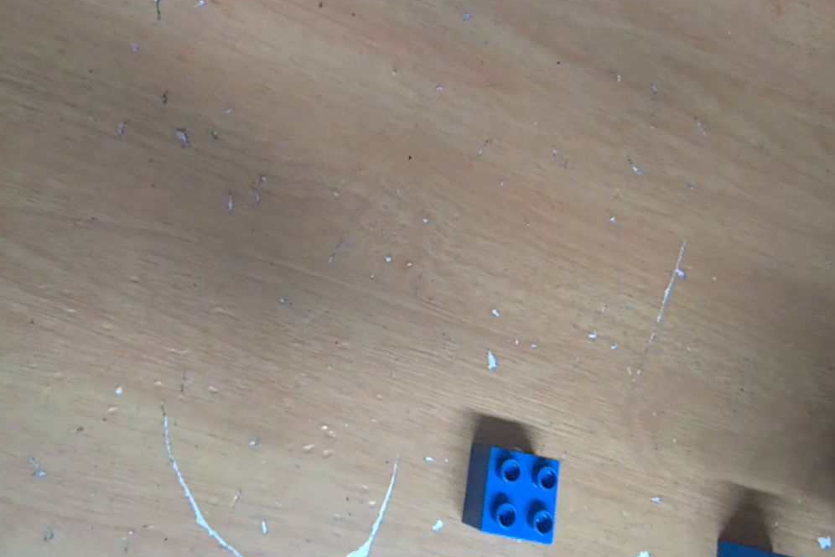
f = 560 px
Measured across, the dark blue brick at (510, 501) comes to 0.037 m.
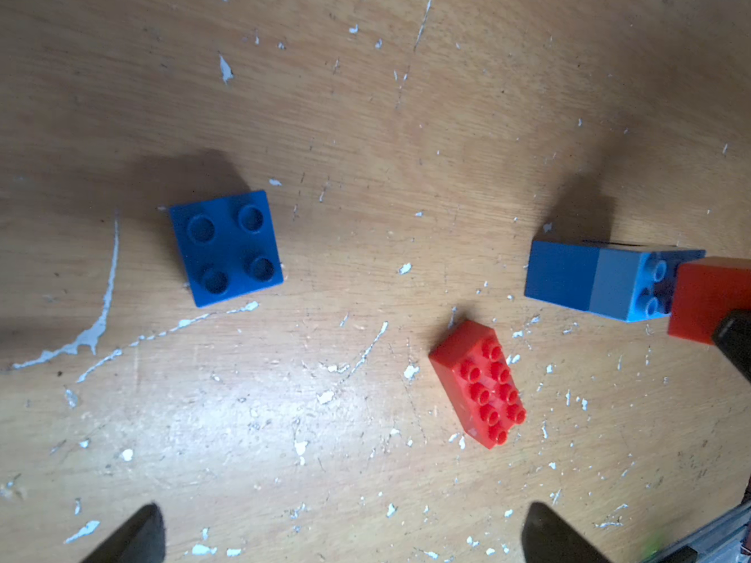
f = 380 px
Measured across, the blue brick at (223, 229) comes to 0.032 m.
